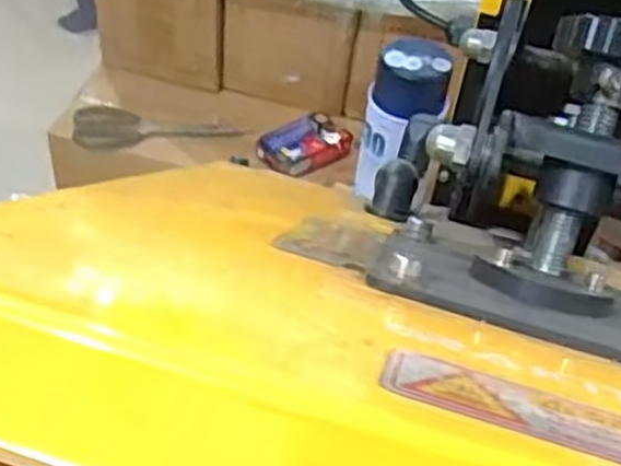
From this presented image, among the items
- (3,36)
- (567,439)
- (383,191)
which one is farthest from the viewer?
(3,36)

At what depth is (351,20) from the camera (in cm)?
93.5

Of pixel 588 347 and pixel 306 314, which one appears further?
pixel 588 347

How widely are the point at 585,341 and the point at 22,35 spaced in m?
1.945

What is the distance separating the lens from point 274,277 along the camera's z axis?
0.277 metres

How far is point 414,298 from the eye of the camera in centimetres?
30.2

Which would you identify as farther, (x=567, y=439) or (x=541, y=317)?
(x=541, y=317)

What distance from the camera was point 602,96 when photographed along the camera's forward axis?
340 millimetres

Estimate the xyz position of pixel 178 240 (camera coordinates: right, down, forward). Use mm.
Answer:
(-45, 3, 292)

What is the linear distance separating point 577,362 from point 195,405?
0.138 metres

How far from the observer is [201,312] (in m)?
0.223

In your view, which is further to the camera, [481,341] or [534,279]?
[534,279]

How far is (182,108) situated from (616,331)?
766 millimetres

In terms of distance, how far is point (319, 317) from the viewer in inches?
9.61

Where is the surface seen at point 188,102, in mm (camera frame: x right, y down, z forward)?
(-143, -152, 1015)

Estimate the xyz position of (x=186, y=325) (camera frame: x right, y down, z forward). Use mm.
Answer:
(-31, 23, 213)

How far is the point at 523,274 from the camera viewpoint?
1.136 ft

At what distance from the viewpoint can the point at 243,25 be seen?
983 millimetres

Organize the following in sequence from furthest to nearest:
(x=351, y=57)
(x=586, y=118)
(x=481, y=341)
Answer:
(x=351, y=57) > (x=586, y=118) > (x=481, y=341)

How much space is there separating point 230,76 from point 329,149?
0.160 meters

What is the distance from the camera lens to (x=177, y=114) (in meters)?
1.020

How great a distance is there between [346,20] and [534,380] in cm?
74.5

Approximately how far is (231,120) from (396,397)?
866mm
